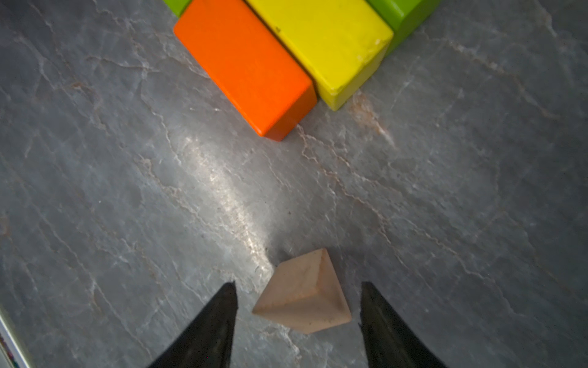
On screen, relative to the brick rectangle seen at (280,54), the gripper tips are lower.
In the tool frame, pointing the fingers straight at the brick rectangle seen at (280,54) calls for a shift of 0.3 inches to the left and 3.6 inches up.
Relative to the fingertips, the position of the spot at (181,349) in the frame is lower.
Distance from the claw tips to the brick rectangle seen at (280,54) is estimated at 3.8 inches.
